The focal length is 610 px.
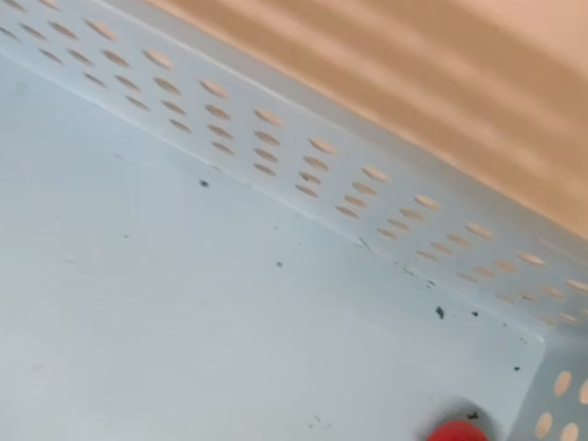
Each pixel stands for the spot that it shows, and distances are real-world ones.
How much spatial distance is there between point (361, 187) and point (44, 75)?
0.120 metres

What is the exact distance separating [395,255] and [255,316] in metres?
0.054

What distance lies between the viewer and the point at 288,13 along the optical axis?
24.0 centimetres

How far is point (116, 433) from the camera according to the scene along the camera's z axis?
0.676 ft

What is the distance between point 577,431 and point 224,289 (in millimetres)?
125

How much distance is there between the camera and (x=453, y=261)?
0.629ft

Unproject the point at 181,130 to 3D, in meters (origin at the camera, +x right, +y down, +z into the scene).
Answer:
(-0.036, -0.026, 0.204)

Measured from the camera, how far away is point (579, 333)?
0.648ft

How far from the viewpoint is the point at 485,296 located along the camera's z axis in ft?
0.693

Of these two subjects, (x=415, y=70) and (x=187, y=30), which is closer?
(x=187, y=30)

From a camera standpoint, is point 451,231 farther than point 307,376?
No

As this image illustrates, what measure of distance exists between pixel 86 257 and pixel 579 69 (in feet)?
0.651

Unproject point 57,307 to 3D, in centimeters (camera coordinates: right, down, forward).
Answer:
(-8.3, 3.0, 21.1)

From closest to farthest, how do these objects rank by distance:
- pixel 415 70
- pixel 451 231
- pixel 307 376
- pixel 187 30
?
pixel 187 30
pixel 451 231
pixel 307 376
pixel 415 70

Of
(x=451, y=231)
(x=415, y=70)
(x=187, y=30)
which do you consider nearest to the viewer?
(x=187, y=30)

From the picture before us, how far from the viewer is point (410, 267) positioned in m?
0.219

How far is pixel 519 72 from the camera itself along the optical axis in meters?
0.245

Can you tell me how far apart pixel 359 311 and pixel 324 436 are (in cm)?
4.4

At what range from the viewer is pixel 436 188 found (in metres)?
0.151

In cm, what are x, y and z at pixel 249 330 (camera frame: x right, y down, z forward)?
(-1.6, 3.8, 21.6)

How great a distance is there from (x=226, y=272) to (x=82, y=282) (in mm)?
51

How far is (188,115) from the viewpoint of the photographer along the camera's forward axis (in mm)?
190
